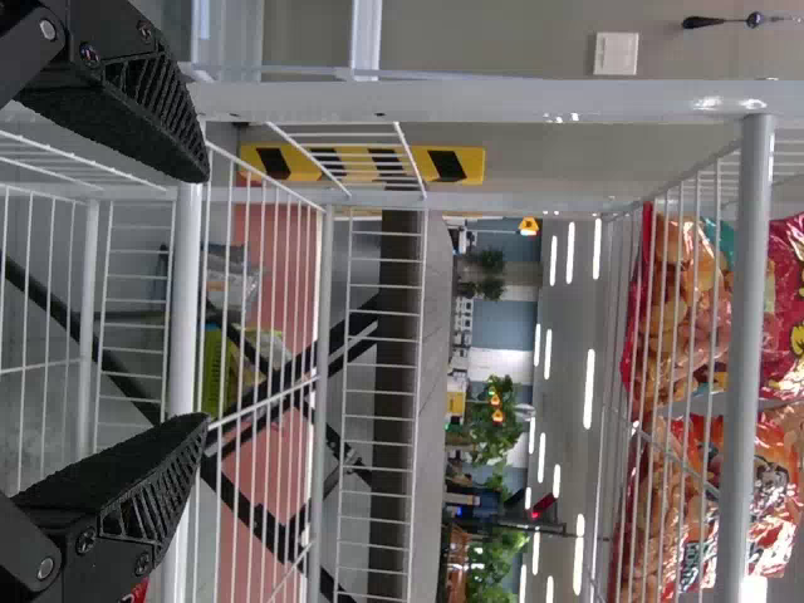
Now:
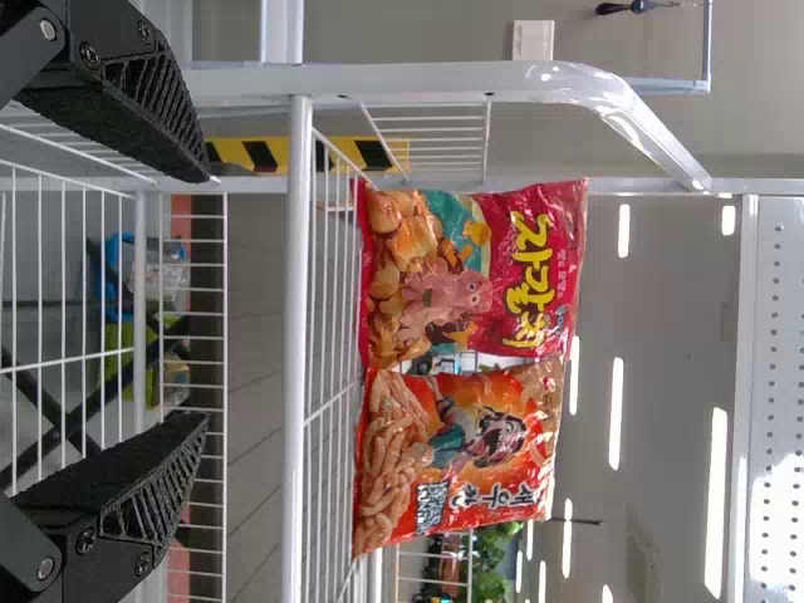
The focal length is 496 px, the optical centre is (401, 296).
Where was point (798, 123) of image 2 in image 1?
out of view
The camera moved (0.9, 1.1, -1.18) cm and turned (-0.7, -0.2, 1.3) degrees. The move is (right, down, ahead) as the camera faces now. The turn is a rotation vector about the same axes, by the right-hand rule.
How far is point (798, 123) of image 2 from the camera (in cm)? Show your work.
Match in image 1: out of view, so can't triangulate
Estimated depth: about 133.9 cm
